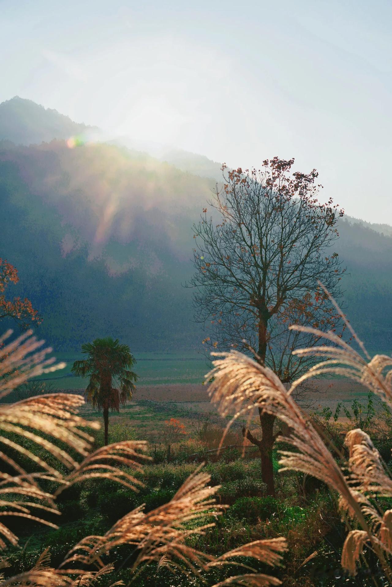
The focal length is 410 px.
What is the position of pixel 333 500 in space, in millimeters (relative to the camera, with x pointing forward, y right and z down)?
(6523, 2159, 3255)

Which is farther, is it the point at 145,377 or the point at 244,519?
the point at 145,377

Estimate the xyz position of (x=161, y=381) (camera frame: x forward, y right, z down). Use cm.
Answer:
(6644, -547, 1417)

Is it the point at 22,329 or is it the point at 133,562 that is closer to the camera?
the point at 133,562

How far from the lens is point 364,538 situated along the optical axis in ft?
8.25

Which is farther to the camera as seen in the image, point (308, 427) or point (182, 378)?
point (182, 378)

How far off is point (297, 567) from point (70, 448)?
44.9 ft

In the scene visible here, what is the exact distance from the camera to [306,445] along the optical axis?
197 centimetres

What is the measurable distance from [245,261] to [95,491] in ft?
27.5

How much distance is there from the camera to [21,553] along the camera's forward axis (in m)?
6.39

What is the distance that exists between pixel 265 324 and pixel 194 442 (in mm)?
12552

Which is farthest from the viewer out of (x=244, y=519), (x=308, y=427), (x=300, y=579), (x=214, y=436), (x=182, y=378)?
(x=182, y=378)

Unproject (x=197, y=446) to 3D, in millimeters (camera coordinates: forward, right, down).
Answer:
(20422, 98, 7521)

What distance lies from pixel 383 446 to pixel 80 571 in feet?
38.9

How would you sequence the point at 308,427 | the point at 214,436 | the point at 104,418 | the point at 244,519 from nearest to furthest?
1. the point at 308,427
2. the point at 244,519
3. the point at 104,418
4. the point at 214,436

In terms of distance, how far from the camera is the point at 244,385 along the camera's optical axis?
81.0 inches

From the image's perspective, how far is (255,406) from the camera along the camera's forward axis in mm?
2010

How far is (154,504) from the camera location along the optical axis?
9.14 metres

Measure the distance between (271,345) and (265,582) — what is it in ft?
33.0

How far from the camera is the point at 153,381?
66812 mm

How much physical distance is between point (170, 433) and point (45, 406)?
2528cm

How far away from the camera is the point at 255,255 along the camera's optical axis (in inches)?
452

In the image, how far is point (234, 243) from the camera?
1173 centimetres
